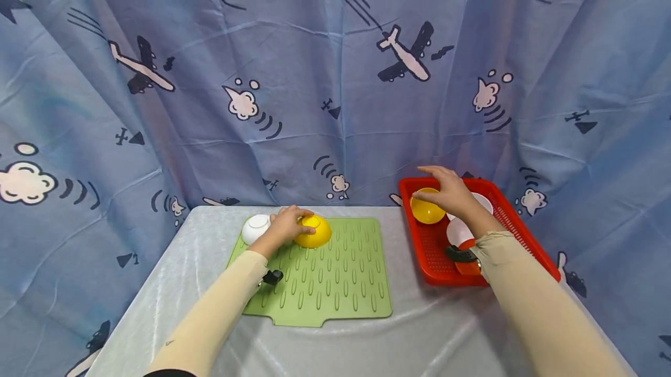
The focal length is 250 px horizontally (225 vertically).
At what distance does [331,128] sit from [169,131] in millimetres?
449

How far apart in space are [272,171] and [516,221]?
65.1 centimetres

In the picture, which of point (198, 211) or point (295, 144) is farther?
point (198, 211)

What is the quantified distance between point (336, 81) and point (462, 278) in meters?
0.55

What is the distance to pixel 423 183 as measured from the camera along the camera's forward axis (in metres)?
0.72

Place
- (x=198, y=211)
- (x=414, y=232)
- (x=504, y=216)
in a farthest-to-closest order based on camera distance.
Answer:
(x=198, y=211) > (x=504, y=216) > (x=414, y=232)

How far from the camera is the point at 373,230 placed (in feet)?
2.37

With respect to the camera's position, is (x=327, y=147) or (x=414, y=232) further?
(x=327, y=147)

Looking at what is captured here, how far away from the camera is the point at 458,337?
0.50m

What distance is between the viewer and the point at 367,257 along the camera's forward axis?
2.142ft

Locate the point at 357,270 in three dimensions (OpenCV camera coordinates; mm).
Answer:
(82, 224, 623)

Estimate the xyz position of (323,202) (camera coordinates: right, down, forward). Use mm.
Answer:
(-3, 49, 807)

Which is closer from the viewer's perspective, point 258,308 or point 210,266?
point 258,308

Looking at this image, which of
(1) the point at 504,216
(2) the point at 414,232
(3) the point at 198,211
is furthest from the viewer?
(3) the point at 198,211

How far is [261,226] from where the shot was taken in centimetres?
68.1

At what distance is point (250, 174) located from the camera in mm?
740

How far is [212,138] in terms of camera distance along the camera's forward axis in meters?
0.68

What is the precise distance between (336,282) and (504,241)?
35.9 centimetres

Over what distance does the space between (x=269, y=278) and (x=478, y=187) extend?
0.64 m

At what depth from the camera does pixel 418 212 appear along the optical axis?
0.73 m

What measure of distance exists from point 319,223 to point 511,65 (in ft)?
2.00

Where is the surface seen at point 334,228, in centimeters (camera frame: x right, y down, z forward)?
(2.9, 12.8, 72.9)

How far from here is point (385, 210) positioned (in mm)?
778
